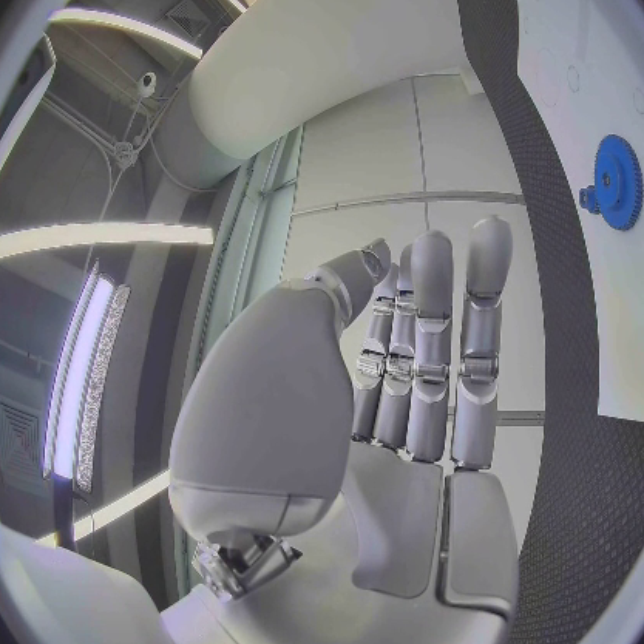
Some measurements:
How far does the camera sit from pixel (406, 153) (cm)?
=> about 102.1 cm
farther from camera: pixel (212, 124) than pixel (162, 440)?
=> no
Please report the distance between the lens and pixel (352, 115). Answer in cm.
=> about 123.8 cm
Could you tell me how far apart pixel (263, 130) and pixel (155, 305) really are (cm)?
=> about 145.5 cm
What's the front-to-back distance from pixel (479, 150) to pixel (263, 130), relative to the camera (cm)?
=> about 38.0 cm
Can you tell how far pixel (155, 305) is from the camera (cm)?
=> about 153.0 cm
